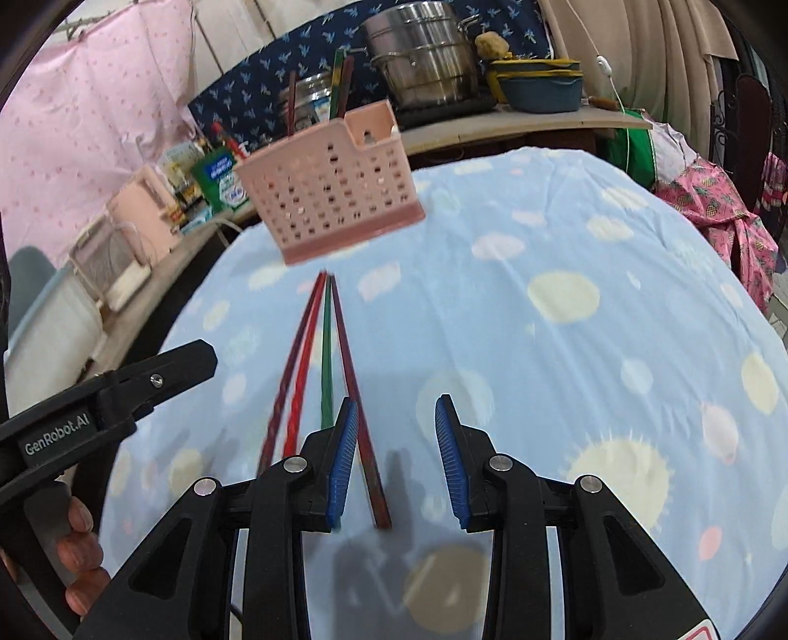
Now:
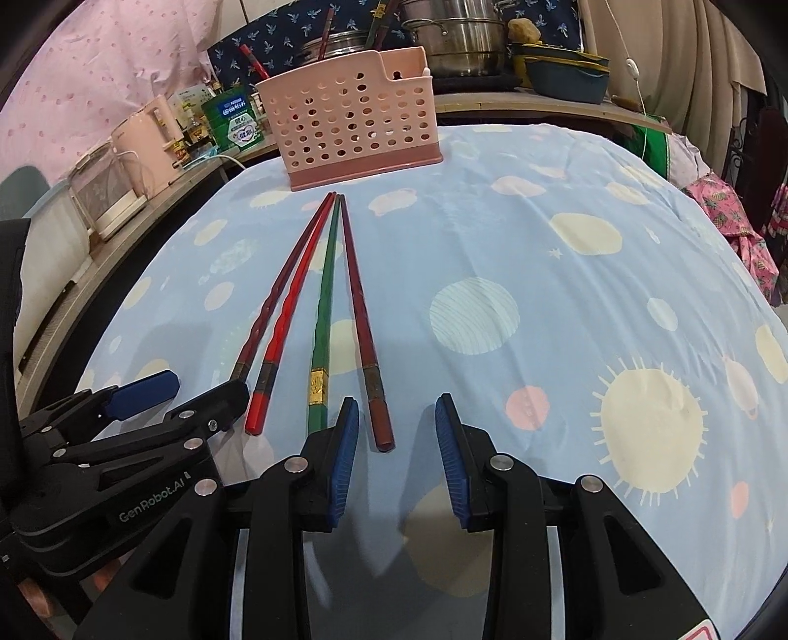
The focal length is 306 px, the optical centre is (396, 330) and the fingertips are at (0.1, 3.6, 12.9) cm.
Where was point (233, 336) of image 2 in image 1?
[253, 432]
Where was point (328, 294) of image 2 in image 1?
[328, 391]
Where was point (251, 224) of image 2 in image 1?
[253, 307]
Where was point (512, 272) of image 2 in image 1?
[490, 360]
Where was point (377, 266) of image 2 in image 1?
[369, 361]
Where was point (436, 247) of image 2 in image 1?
[420, 336]
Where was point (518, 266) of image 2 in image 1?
[495, 351]
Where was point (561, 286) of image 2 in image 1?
[535, 368]
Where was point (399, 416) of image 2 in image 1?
[394, 506]
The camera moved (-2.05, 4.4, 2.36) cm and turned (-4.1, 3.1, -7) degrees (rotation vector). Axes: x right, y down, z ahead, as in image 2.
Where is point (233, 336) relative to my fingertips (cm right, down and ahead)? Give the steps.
Same point in image 1: (253, 432)
Lens distortion: too large to triangulate
Estimated depth ≈ 17.9 cm
Right of the camera ≈ -10.6 cm
Down from the camera ≈ 0.3 cm
From the fingertips = (right, down, depth) − fingertips = (-10.6, 0.3, 17.9) − (0.1, 3.6, 12.9) = (-10.7, -3.3, 5.0) cm
Is that point where the fingertips would close? no
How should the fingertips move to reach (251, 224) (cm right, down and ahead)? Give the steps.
Same point in image 1: (253, 307)
Lens distortion: too large to triangulate
Estimated depth ≈ 28.3 cm
Right of the camera ≈ -15.2 cm
Down from the camera ≈ -11.3 cm
From the fingertips = (right, down, depth) − fingertips = (-15.2, -11.3, 28.3) − (0.1, 3.6, 12.9) = (-15.3, -14.9, 15.4) cm
Is that point where the fingertips would close? no
